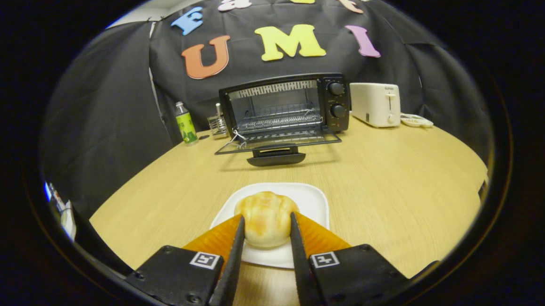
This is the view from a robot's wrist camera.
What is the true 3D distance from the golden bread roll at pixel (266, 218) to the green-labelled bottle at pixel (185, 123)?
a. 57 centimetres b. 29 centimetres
a
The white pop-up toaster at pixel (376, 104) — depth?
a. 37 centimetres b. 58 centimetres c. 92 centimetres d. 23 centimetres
a
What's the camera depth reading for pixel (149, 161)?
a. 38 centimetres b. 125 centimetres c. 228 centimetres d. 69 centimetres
d
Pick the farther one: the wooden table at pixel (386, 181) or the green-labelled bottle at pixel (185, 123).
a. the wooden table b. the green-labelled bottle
b
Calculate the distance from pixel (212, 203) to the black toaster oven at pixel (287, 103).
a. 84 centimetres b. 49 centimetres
b
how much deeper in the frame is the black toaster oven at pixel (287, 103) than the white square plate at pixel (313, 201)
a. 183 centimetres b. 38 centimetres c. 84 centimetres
b
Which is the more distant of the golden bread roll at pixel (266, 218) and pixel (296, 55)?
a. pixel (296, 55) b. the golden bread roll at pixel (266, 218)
a
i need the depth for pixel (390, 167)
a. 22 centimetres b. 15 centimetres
a
